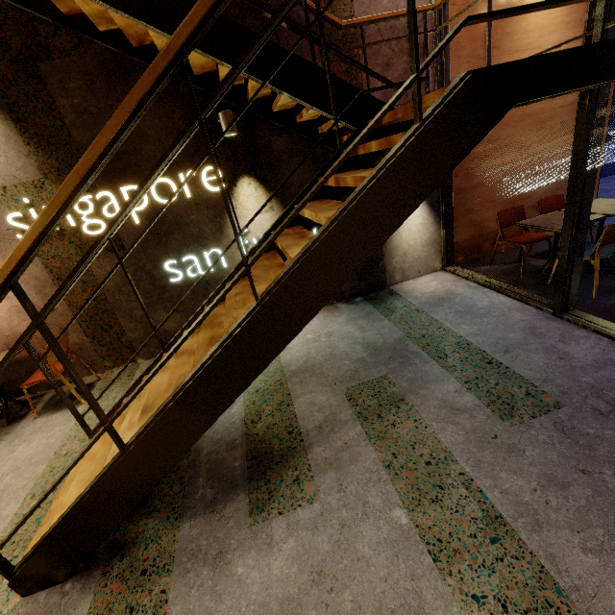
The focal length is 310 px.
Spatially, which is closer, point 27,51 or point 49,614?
point 49,614

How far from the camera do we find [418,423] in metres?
2.52

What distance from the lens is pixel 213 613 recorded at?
169 centimetres

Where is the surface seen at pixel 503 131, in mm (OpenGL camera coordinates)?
(2887, 2603, -4539)

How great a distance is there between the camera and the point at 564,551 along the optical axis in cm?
160

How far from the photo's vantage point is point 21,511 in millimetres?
2602

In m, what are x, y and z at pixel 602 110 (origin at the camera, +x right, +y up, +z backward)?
(2.45, 1.63, -2.54)

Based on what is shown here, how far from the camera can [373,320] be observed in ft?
13.7

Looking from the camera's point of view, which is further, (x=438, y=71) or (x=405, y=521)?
(x=438, y=71)

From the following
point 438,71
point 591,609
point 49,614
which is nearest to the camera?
point 591,609

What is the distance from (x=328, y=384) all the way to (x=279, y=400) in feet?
1.73

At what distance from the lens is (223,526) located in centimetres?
211

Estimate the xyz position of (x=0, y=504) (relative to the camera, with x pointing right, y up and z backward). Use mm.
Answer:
(-2715, -1746, -2719)

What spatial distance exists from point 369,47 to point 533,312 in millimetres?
3744

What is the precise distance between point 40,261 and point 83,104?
193cm

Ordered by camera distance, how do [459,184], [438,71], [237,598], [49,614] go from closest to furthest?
1. [237,598]
2. [49,614]
3. [438,71]
4. [459,184]

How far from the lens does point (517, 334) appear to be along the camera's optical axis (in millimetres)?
3242

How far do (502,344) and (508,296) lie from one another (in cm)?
110

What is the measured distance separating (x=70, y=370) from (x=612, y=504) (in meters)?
3.03

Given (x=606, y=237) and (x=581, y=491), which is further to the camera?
(x=606, y=237)

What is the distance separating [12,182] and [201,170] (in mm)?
2064

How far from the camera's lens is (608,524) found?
166cm

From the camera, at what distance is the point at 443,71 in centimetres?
401
